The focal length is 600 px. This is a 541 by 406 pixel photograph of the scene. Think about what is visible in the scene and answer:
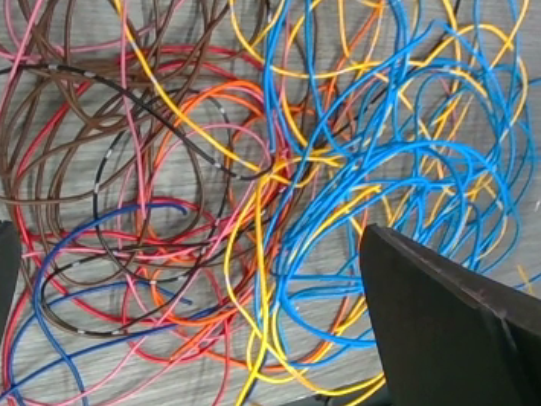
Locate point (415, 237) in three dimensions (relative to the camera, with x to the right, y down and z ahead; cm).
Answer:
(7.0, 1.6, 30.5)

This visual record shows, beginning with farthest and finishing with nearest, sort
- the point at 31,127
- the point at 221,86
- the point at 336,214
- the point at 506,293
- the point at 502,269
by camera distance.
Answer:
1. the point at 502,269
2. the point at 336,214
3. the point at 221,86
4. the point at 31,127
5. the point at 506,293

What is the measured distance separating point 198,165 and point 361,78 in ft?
0.24

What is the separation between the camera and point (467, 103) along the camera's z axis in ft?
1.09

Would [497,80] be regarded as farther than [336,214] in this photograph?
Yes

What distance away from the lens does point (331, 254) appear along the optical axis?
31.1cm

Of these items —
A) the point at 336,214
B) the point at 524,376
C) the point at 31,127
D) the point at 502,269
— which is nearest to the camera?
the point at 524,376

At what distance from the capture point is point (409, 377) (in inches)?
4.78

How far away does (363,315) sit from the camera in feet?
1.12

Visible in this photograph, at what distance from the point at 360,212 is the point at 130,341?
13.0 centimetres

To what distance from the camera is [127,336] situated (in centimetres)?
24.1

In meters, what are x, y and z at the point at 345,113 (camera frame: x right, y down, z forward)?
(0.034, -0.042, 0.282)

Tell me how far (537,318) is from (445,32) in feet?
0.80

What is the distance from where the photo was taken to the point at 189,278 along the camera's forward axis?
0.794 ft

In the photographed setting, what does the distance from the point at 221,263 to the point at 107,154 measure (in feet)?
0.24

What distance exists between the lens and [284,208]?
264mm

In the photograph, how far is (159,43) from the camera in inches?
8.47

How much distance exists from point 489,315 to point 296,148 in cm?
16.7

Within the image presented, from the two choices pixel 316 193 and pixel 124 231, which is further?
pixel 316 193

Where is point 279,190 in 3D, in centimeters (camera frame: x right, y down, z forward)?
(0.3, -0.6, 26.0)

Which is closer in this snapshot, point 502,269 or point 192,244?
point 192,244

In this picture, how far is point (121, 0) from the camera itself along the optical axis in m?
0.21

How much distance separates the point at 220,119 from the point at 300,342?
0.14 metres
